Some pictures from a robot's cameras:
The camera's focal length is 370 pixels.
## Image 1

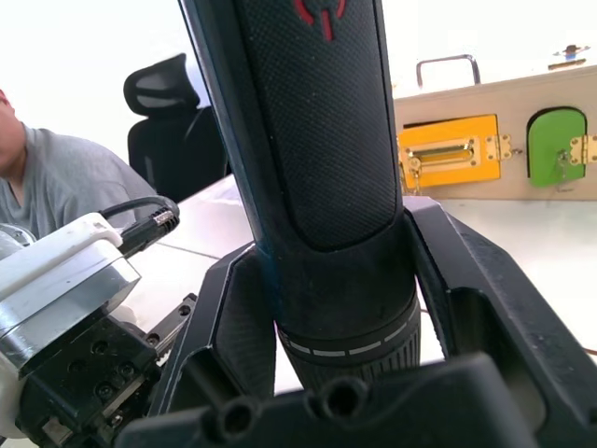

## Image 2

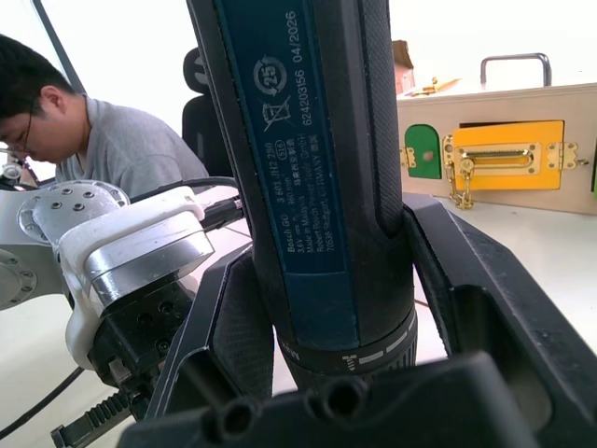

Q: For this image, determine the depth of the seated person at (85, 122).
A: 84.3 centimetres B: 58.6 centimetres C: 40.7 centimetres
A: A
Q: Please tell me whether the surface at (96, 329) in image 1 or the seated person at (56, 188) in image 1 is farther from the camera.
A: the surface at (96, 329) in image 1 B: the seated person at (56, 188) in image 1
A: B
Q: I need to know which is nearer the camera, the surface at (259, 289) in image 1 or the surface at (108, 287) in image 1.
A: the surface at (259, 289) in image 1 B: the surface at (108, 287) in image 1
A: A
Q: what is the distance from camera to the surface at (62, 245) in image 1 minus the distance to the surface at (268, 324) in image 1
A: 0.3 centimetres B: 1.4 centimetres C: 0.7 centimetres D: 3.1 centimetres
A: D
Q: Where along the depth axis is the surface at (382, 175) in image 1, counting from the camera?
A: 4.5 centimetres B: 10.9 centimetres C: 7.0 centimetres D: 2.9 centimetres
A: C
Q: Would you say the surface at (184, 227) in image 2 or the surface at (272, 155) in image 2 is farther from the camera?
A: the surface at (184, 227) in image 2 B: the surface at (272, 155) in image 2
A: A
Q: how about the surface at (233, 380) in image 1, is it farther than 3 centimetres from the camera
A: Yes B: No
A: A
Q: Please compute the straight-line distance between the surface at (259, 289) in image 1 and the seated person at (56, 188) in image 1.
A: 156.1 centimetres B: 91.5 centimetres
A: B
